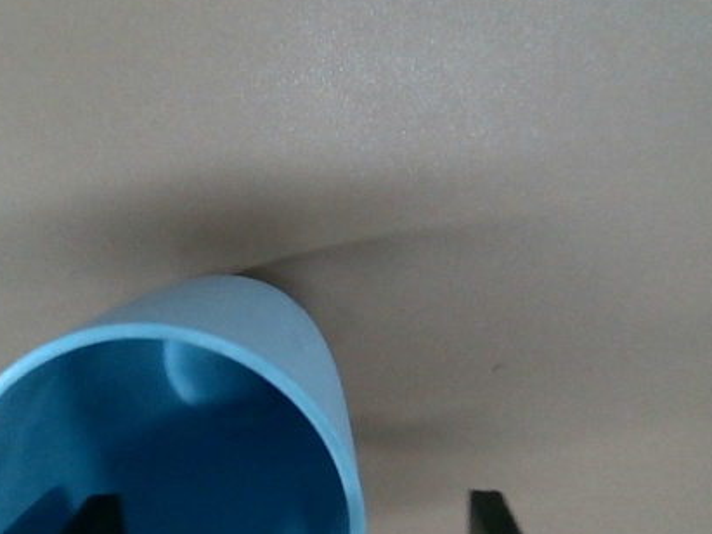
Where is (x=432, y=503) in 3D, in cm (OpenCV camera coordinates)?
(2.7, 8.4, 23.9)

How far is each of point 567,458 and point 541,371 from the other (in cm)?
3.4

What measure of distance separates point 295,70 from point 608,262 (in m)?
0.12

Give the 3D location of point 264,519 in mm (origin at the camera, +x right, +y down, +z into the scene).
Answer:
(-25, 69, 182)

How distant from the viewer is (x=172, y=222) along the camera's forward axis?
0.719 feet

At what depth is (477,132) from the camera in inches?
8.49

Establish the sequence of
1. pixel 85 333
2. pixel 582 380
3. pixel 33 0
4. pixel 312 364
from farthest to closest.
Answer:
pixel 582 380 → pixel 33 0 → pixel 312 364 → pixel 85 333

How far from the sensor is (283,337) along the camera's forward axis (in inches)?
6.07

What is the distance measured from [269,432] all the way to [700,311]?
0.15 meters

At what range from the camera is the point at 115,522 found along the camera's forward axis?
145 mm

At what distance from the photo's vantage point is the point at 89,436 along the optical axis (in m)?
0.18

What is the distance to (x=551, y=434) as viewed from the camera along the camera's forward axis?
235 millimetres

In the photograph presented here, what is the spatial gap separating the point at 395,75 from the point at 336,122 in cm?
2.4

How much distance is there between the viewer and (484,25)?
210 millimetres

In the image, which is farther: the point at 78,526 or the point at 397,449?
the point at 397,449

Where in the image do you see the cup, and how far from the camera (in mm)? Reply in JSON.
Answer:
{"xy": [172, 482], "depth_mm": 193}

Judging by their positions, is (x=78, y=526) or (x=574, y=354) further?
(x=574, y=354)

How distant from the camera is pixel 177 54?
210 millimetres
